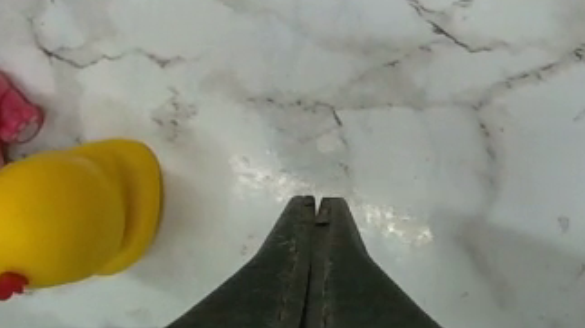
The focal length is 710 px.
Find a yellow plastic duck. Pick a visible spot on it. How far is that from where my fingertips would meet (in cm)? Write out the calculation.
Where the fingertips would meet: at (319, 215), depth: about 14.9 cm
Yellow plastic duck: at (67, 216), depth: about 18.5 cm
Ahead = object depth - fingertip depth = 18.5 - 14.9 = 3.6 cm
Right of the fingertips: about -6.7 cm
Down from the fingertips: about 0.5 cm
Total distance = sqrt(ahead^2 + right^2 + down^2) = sqrt(3.6^2 + (-6.7)^2 + 0.5^2) = 7.6 cm
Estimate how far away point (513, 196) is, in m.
0.191
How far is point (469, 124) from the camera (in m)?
0.193
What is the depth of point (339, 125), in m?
0.205
